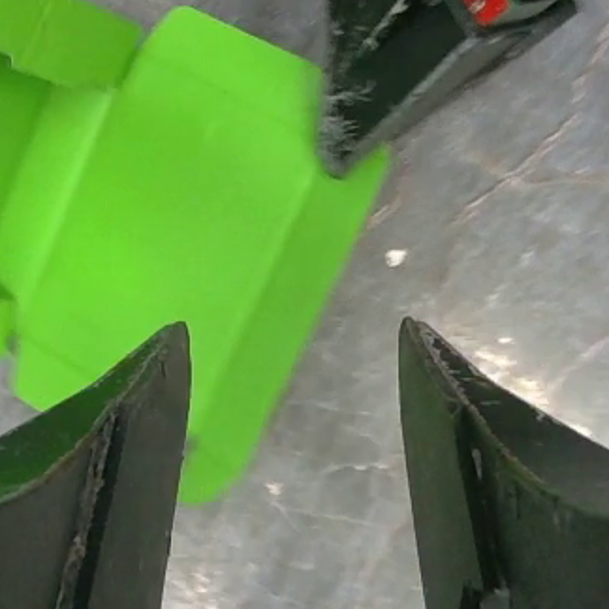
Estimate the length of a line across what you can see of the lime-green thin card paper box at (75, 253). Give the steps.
Actual size ≈ 14.7 cm
Edge pixels: (24, 400), (156, 26)
Size in the image = sqrt((156 - 24)^2 + (400 - 26)^2) = 397 px
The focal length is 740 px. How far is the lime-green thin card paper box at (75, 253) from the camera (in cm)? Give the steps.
Depth = focal length * actual size / size in the image = 740 * 14.7 / 397 = 27.4 cm
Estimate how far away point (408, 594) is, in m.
0.264
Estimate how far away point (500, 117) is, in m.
0.297
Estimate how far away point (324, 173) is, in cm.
25.0
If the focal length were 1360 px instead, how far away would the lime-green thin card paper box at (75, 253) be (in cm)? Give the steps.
Depth = focal length * actual size / size in the image = 1360 * 14.7 / 397 = 50.4 cm
